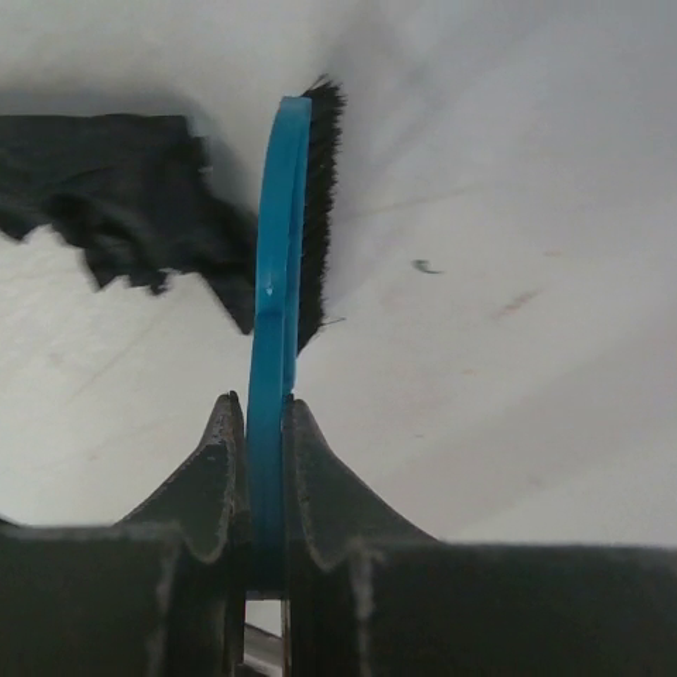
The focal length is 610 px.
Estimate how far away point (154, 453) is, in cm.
30.3
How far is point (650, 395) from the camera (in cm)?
29.7
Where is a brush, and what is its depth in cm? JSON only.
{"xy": [325, 95], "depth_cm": 20.0}
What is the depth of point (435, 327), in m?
0.265
